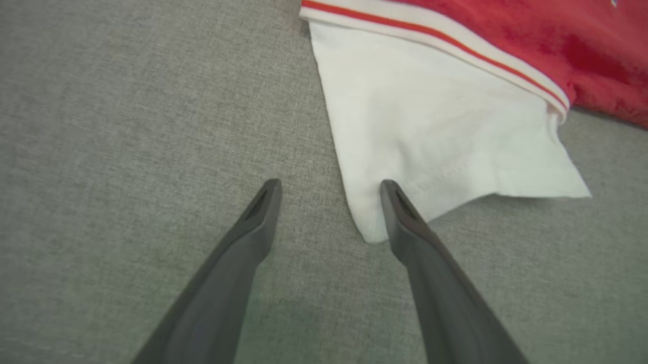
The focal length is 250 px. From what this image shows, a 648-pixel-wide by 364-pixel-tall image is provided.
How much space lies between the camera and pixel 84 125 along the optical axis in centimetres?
9.7

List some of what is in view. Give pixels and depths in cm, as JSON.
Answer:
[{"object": "white sleeve", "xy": [430, 136], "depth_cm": 10.7}]

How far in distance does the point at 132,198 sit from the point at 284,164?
0.061 m

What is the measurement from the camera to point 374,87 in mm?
122

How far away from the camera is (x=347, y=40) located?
5.08 inches

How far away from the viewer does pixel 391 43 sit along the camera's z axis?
13.2cm

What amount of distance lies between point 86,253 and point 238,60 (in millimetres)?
102

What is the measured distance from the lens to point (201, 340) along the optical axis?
0.177ft

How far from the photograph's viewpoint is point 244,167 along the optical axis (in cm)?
10.4

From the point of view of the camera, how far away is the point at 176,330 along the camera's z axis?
52 mm

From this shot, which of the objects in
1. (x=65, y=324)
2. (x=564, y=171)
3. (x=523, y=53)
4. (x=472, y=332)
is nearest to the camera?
(x=472, y=332)

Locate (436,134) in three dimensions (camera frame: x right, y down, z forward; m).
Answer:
(0.049, -0.018, 0.107)

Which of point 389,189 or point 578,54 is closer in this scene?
point 389,189

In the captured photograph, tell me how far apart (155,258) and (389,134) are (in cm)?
10.8

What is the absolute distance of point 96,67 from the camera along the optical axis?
0.104 metres

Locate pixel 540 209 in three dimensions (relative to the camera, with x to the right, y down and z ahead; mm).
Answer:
(114, 18, 125)

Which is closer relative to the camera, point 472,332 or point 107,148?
point 472,332

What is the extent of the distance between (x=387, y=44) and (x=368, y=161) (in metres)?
0.069
